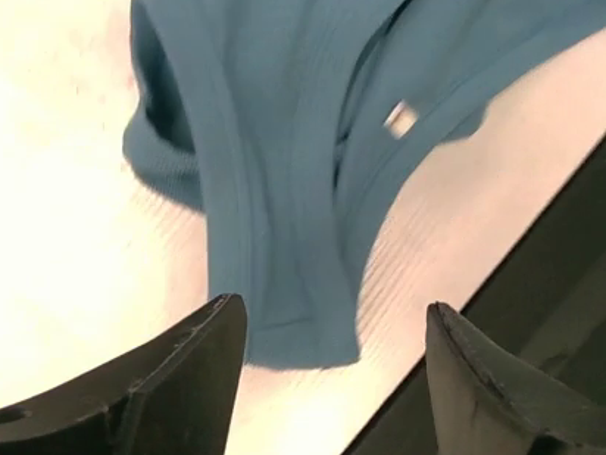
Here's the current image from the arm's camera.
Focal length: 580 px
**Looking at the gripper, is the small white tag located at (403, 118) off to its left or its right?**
Right.

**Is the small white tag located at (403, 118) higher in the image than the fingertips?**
Yes.

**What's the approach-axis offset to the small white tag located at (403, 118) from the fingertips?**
12.3 cm.

